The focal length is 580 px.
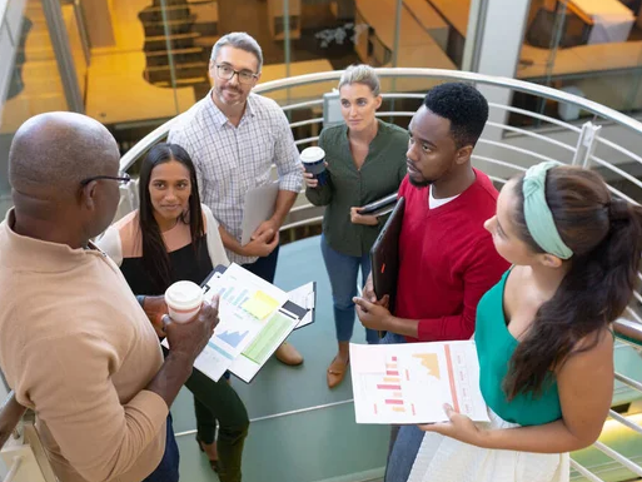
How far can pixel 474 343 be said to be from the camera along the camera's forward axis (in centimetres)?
182

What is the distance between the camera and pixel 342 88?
2.58 m

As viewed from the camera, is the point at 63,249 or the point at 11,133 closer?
the point at 63,249

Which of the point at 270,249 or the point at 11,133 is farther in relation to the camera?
the point at 11,133

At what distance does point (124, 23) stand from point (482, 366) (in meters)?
7.12

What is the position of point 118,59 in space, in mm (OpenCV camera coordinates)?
(-2702, -2420, 7791)

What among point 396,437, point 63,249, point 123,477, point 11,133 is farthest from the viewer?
point 11,133

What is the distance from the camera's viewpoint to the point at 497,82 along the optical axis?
3.81 m

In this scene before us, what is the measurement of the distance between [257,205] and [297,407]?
3.64ft

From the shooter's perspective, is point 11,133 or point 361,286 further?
point 11,133

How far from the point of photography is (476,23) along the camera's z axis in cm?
672

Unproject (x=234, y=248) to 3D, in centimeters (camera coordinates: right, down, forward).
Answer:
(-40, 3, 270)

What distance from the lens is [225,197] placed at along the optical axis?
105 inches

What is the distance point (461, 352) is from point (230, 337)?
75 cm

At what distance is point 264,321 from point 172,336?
435mm

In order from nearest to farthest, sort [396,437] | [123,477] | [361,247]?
1. [123,477]
2. [396,437]
3. [361,247]

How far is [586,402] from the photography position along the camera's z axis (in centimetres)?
140

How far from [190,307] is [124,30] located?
22.6 ft

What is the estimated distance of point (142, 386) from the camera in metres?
1.55

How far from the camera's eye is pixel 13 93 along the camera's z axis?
15.4 ft

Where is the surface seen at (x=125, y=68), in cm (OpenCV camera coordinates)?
(-261, -231, 781)

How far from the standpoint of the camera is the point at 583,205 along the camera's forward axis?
1313 millimetres

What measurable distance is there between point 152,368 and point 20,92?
4314 mm
